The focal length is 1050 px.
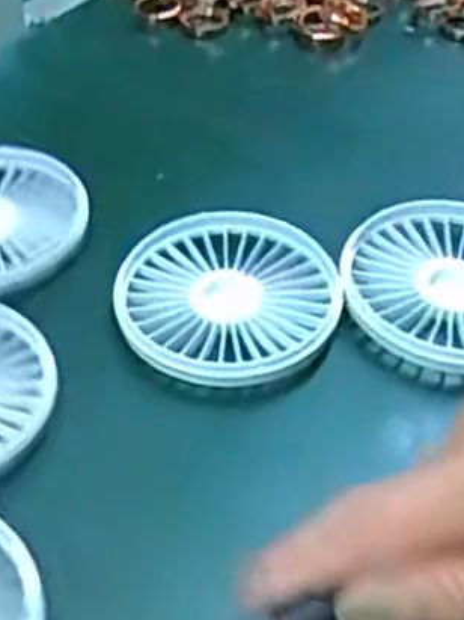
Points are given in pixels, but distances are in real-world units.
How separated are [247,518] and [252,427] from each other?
3.9 centimetres

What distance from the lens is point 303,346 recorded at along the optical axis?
0.404 m

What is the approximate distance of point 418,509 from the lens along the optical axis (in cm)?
28.0

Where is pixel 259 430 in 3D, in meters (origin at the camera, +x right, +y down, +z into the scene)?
(0.010, 0.044, 0.395)

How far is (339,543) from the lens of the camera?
0.950 ft

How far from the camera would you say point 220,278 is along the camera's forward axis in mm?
425

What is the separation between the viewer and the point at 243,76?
1.799ft

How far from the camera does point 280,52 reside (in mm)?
559

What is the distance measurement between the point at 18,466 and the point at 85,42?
27.8 centimetres

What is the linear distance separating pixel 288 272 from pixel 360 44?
18.9 cm

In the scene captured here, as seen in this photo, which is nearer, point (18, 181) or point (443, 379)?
point (443, 379)

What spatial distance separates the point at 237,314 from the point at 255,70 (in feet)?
0.615

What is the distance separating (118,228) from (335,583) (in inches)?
8.29

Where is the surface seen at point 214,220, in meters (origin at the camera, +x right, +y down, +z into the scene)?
(-0.007, -0.038, 0.445)

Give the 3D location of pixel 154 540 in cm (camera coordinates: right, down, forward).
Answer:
(-2.6, 7.7, 35.9)

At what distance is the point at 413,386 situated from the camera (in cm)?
40.9

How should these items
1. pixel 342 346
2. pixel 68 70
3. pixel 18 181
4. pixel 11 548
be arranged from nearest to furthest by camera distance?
pixel 11 548, pixel 342 346, pixel 18 181, pixel 68 70

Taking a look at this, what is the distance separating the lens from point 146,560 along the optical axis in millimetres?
354

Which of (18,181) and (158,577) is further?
(18,181)

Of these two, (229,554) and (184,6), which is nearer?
(229,554)

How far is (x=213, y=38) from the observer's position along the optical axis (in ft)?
1.836

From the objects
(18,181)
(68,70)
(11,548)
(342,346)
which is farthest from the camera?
(68,70)
